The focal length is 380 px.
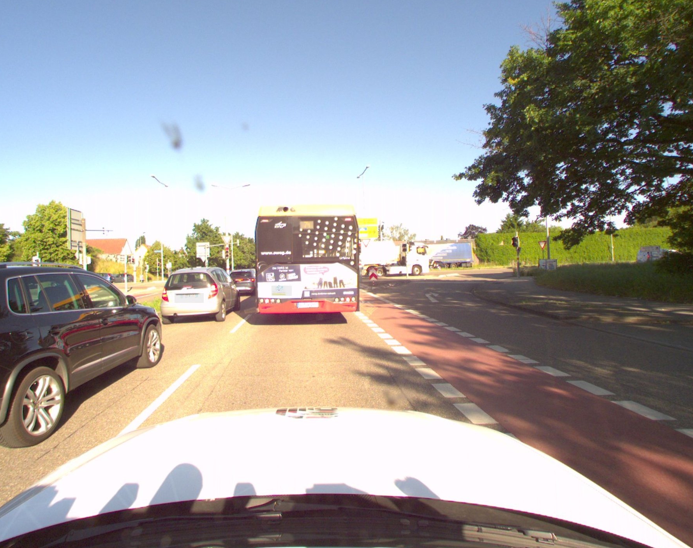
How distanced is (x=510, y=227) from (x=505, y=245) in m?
14.3

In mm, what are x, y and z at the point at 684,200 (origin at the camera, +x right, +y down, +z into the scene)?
(14105, -3082, 17784)

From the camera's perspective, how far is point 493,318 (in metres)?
11.0

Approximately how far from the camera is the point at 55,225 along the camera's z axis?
51022mm

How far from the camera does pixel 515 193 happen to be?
49.6 feet

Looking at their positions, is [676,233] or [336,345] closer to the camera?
[336,345]

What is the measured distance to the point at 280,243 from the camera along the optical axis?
9.03m

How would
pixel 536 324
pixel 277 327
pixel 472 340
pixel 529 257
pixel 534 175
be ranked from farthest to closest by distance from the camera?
pixel 529 257 > pixel 534 175 > pixel 536 324 > pixel 277 327 > pixel 472 340

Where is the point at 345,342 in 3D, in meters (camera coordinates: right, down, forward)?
(-0.06, 1.32, 7.57)

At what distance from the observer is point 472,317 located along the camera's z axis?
11.0 meters

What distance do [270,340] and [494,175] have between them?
31.1 ft

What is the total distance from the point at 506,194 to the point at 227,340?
482 inches

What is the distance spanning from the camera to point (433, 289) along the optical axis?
72.9 feet

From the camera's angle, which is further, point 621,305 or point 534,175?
point 534,175

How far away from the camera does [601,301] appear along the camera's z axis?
13139 millimetres

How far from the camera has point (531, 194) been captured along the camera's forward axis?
50.1 feet

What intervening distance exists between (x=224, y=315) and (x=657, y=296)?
1348cm

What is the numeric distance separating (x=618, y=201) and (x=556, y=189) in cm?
232

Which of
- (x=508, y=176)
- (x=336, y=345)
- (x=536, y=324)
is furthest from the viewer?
(x=508, y=176)

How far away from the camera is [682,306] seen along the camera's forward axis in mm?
11223

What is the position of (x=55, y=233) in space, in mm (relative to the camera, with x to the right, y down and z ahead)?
(-43145, -5865, 51001)

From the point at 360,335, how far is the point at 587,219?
1371cm
